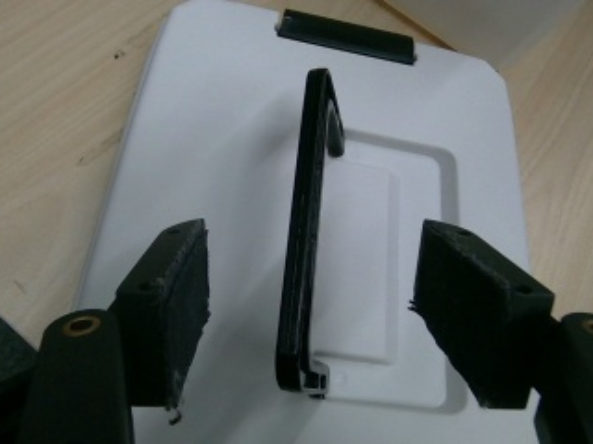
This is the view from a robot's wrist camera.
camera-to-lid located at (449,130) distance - 19.3 centimetres
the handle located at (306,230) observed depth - 11.6 centimetres
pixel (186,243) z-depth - 8.9 centimetres
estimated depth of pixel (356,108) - 18.7 centimetres
